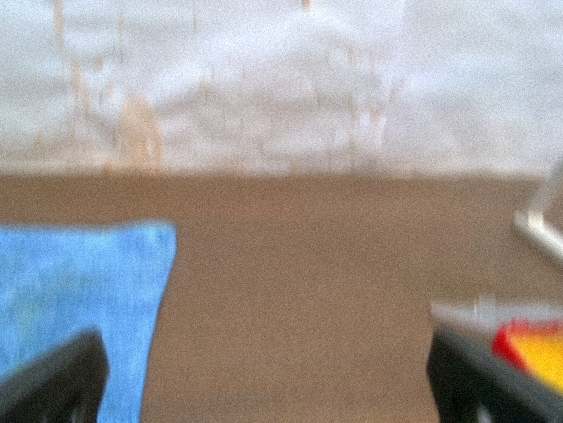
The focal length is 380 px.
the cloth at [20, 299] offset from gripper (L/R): Left 229 millimeters
